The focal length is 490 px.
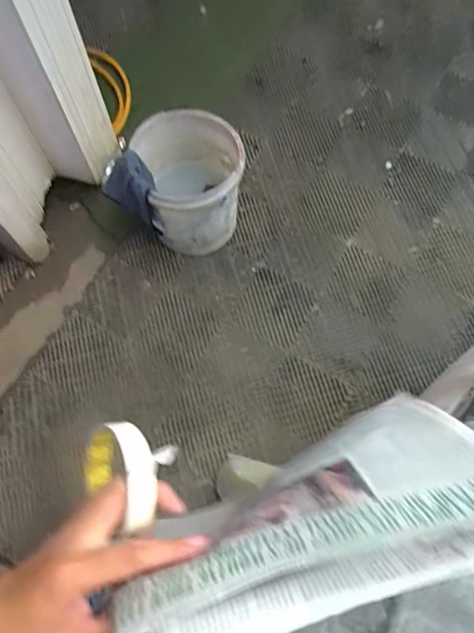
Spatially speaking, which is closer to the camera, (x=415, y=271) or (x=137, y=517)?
(x=137, y=517)

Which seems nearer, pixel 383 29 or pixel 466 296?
pixel 466 296

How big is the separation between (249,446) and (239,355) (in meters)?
0.244

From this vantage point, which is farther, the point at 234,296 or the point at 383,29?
the point at 383,29

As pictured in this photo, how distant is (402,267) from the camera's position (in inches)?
57.29

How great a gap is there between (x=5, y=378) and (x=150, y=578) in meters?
1.243

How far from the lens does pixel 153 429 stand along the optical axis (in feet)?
4.251

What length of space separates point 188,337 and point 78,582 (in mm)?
1064

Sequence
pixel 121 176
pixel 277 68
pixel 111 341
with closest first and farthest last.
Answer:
pixel 121 176
pixel 111 341
pixel 277 68

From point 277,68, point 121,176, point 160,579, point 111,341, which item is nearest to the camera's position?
point 160,579

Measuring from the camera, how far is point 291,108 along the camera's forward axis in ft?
5.171

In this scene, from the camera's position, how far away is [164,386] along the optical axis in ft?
4.422

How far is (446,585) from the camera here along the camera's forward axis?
48.0 centimetres

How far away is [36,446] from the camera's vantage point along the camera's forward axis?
1326mm

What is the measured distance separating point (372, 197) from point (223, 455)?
891 mm

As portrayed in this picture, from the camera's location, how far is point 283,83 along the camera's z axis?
1.591m

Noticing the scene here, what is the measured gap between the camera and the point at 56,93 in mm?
1266

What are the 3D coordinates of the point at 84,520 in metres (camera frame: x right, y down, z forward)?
(-0.106, 0.142, 0.343)

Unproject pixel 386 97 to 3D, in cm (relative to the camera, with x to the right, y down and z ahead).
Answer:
(49.2, -71.9, 162.1)

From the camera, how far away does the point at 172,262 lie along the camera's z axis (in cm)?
146.7

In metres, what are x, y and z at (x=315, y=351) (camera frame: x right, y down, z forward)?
(0.222, 0.100, 1.388)

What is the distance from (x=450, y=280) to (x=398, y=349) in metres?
0.265

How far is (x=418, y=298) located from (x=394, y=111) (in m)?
0.647
